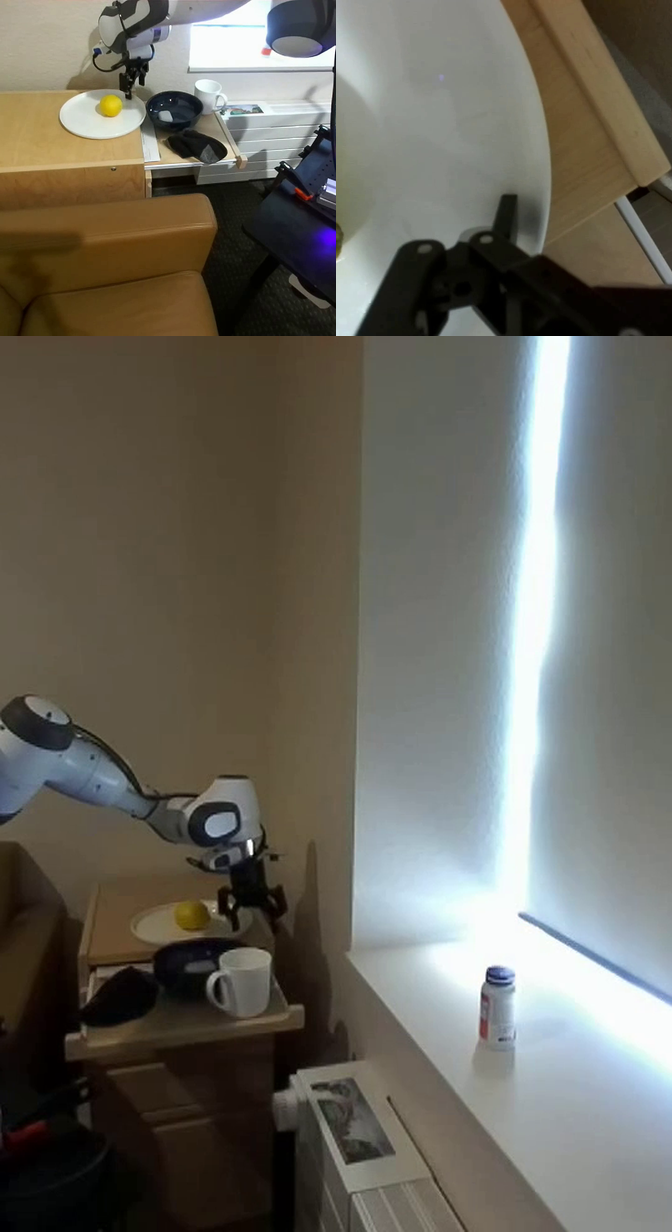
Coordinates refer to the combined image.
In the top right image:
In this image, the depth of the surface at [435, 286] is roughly 0.106 meters.
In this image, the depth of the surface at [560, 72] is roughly 0.151 meters.
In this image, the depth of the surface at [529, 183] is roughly 0.150 meters.
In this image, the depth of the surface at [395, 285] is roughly 0.095 meters.
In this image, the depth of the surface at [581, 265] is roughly 0.215 meters.
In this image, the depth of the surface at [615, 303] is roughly 0.085 meters.
